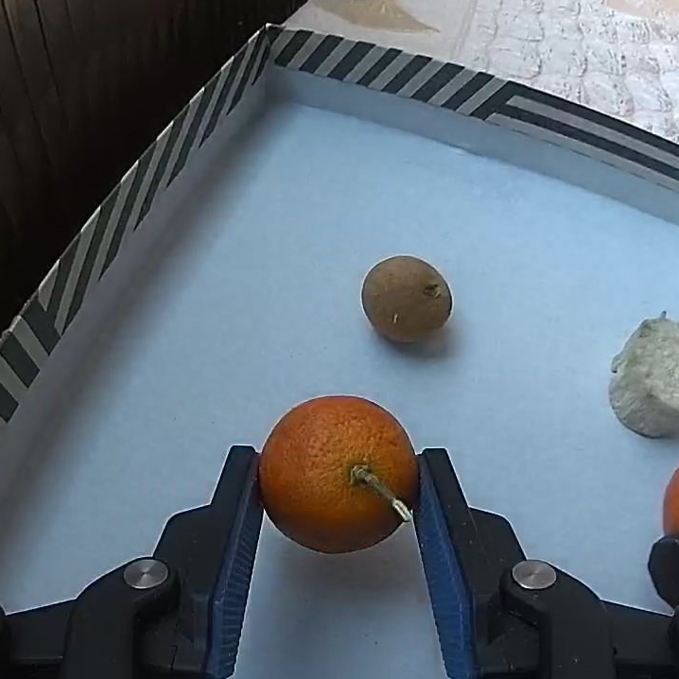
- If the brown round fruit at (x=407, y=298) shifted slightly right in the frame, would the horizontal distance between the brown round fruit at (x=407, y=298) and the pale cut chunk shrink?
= yes
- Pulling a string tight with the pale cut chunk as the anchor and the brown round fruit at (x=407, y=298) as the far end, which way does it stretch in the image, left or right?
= left
